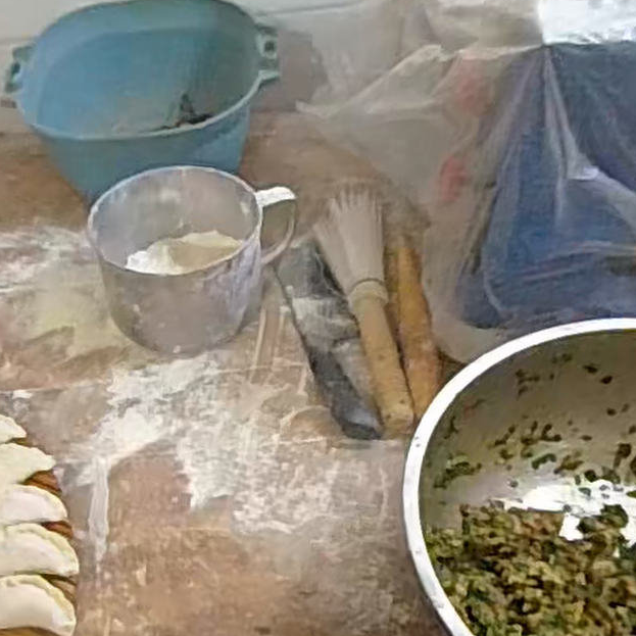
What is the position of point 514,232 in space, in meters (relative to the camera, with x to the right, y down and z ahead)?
(0.132, -0.054, 0.596)

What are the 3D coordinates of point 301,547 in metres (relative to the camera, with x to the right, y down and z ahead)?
(-0.012, 0.166, 0.552)

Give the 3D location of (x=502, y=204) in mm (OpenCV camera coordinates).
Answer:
(122, -71, 589)

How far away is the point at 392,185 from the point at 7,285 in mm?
393

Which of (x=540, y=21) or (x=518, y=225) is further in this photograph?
(x=518, y=225)

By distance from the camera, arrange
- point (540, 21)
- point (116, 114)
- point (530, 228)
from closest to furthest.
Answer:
point (540, 21)
point (530, 228)
point (116, 114)

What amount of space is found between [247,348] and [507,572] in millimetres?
291

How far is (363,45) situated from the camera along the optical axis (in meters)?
0.762

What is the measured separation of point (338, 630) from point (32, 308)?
0.416 metres

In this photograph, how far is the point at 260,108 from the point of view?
3.040 ft

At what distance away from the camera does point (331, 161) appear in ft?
2.870

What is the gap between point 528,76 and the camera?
0.538 m

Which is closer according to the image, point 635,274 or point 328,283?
point 635,274

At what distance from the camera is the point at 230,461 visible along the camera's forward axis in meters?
0.606

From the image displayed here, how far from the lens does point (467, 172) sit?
0.613m

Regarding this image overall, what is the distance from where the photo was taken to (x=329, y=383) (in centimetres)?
64.7

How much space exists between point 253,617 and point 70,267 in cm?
40.4

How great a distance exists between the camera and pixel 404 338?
68.1 cm

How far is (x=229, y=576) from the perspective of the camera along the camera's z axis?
535 mm

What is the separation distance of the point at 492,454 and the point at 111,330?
345 mm

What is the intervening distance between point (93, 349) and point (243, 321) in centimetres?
13.6

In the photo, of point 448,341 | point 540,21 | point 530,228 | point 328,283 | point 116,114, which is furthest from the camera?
point 116,114
